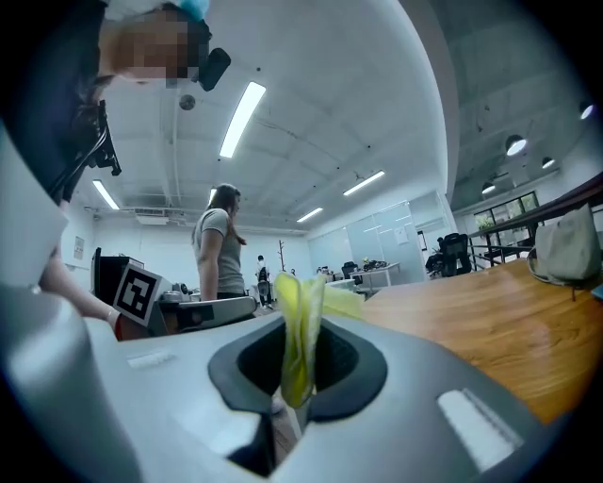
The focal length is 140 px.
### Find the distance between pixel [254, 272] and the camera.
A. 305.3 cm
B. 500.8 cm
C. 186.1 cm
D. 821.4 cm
B

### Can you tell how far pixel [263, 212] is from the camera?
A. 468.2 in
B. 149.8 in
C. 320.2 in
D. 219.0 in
D

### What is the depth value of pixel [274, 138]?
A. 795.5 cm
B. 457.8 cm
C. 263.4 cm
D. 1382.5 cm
C

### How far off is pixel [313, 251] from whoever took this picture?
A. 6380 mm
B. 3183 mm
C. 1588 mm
A

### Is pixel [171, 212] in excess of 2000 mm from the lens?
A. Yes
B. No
A

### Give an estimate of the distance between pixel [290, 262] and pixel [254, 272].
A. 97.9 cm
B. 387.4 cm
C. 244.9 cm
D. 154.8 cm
D

